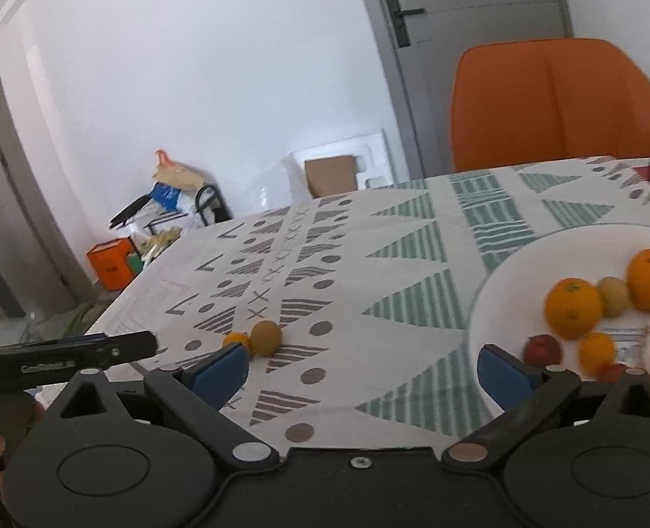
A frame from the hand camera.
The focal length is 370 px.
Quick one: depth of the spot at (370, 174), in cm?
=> 169.4 cm.
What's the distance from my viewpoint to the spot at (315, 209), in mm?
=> 495 mm.
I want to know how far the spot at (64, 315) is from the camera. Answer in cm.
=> 242.7 cm.
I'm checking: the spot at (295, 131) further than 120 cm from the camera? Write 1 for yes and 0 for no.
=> 1
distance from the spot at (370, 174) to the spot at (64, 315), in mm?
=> 2589 mm.
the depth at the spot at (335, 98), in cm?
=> 156.0 cm.
